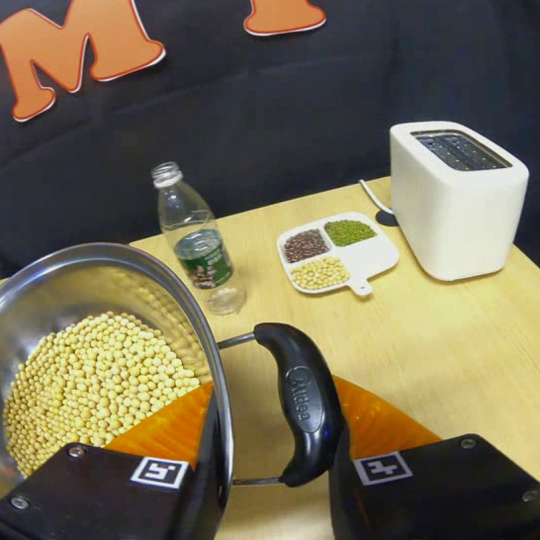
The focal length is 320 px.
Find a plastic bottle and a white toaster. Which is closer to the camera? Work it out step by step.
Plastic bottle: at (187, 221), depth ~ 31.4 cm
White toaster: at (459, 181), depth ~ 26.0 cm
Comparison: 26.0 < 31.4
Closer to the camera: white toaster
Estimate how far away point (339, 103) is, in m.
0.57
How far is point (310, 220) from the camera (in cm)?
53.9
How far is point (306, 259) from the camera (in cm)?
42.2
